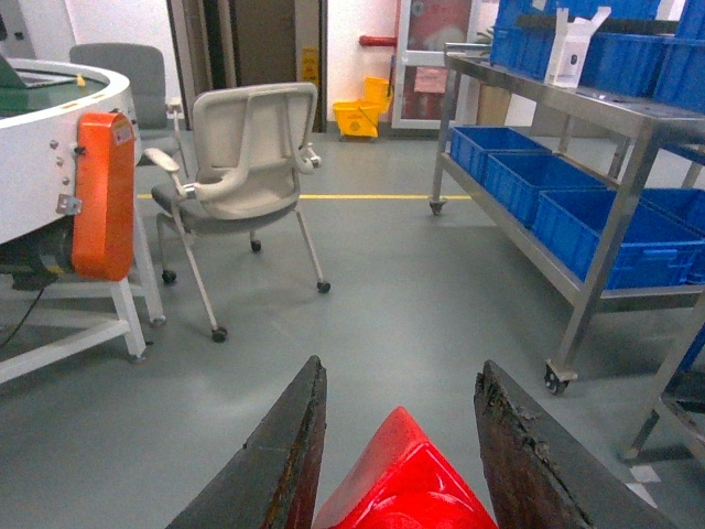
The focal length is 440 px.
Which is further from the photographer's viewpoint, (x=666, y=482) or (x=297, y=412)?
(x=666, y=482)

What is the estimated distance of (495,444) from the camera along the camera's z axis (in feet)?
0.272

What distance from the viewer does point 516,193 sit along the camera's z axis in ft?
5.750

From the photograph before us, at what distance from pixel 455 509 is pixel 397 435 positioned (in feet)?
0.067

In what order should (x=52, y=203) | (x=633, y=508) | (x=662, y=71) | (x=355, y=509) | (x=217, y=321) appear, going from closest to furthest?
1. (x=633, y=508)
2. (x=355, y=509)
3. (x=52, y=203)
4. (x=662, y=71)
5. (x=217, y=321)

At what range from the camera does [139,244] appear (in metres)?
1.527

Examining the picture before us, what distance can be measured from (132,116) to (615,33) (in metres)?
1.615

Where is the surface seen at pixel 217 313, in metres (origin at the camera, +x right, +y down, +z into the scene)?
(-0.564, 0.152, 1.782)

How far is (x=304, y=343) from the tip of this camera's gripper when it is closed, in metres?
1.579

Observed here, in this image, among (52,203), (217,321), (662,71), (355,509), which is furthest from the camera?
(217,321)

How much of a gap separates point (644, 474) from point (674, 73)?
116.7 cm

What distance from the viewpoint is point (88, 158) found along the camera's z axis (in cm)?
112.3

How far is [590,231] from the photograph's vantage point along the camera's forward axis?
1.325 metres

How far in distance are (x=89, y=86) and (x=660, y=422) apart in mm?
2238

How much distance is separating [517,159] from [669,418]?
4.292ft

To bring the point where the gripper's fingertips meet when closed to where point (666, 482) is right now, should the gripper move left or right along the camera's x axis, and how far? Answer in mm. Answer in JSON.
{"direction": "right", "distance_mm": 850}

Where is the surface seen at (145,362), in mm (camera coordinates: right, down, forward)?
(-732, 298, 1531)

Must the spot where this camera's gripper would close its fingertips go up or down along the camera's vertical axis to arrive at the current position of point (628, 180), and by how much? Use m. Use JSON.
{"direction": "up", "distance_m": 0.262}

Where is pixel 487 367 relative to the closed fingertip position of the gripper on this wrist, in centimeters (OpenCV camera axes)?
(1.8, -0.4, -1.1)

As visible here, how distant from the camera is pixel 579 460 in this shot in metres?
0.070

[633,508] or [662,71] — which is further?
[662,71]

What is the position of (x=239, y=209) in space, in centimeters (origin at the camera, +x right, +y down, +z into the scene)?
(-40.1, -22.4, 150.4)

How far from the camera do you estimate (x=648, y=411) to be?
1.156 metres

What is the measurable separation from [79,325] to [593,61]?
6.486ft

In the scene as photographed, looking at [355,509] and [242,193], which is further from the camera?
[242,193]

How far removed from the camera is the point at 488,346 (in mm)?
1684

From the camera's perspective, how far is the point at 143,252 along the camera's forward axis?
1.559 m
